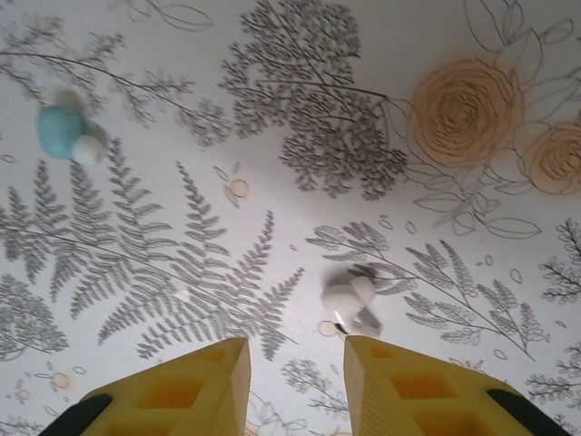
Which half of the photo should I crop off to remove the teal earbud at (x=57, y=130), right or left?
left

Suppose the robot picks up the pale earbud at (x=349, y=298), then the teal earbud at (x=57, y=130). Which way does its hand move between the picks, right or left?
left

